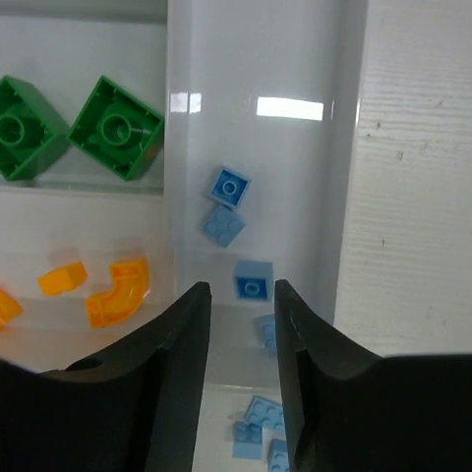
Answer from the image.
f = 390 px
dist the small blue brick @ (265, 413) to the tiny blue plastic brick @ (228, 189) - 128 mm.
nearest to cam (the small blue brick @ (265, 413)|the tiny blue plastic brick @ (228, 189)) - The tiny blue plastic brick.
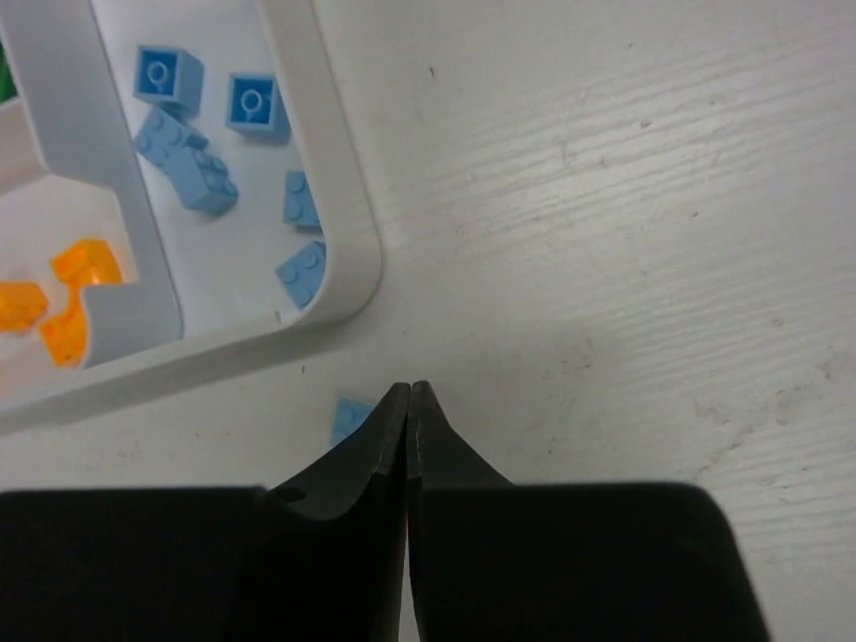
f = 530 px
dist the small blue brick @ (167, 80) to the tiny blue plastic brick @ (298, 213) - 60 mm.
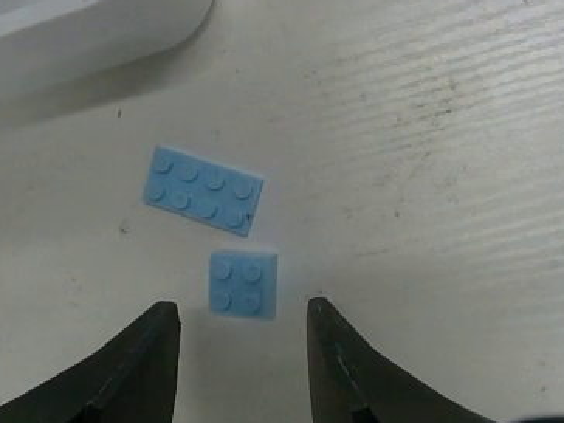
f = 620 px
dist the small blue brick @ (240, 276) to the shallow white plastic tray @ (48, 31) - 73 mm.
